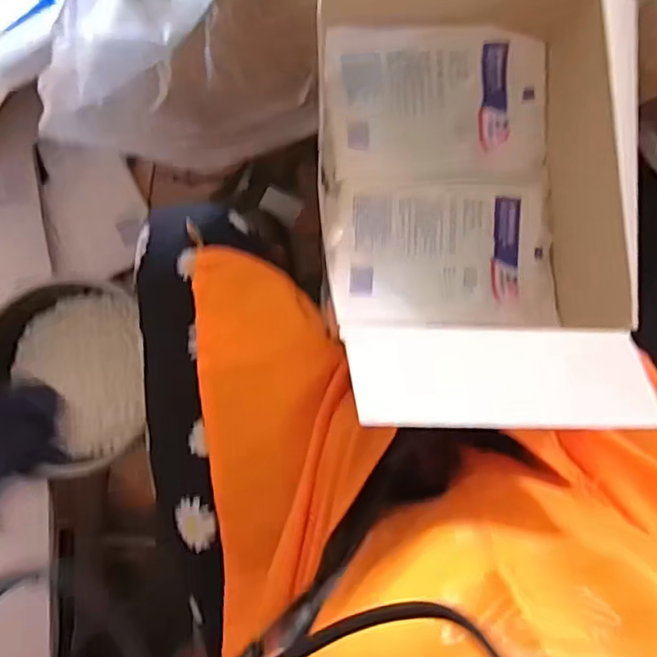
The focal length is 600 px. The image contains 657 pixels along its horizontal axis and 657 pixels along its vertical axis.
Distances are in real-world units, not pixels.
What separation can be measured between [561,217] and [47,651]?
809mm

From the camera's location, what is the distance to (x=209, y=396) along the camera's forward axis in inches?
18.15

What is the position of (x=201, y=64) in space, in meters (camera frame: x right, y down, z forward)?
(-0.106, -0.223, 0.496)

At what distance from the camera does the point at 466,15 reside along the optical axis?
19.14 inches

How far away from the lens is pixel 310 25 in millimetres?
516

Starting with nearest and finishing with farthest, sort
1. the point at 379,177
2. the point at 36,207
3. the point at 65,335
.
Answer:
the point at 379,177
the point at 65,335
the point at 36,207

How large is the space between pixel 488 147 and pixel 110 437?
594mm

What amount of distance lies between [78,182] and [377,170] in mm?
683

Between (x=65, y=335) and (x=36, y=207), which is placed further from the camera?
(x=36, y=207)

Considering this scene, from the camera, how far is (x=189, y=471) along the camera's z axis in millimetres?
463

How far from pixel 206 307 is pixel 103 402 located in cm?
40.2

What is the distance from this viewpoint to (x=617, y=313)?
15.63 inches

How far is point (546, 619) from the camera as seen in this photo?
27.9 centimetres

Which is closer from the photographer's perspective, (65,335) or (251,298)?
(251,298)

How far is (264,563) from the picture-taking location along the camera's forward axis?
1.392 feet

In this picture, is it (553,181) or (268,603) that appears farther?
(553,181)

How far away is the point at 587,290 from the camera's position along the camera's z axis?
1.441 feet

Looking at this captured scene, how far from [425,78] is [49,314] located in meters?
0.591

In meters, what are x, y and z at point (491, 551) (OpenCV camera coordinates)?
(0.090, 0.122, 0.335)

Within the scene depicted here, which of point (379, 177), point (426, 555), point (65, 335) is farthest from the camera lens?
point (65, 335)

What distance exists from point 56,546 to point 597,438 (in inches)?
27.80

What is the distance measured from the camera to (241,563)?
0.432 m

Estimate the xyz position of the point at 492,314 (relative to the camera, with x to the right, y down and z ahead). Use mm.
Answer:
(134, -12, 483)
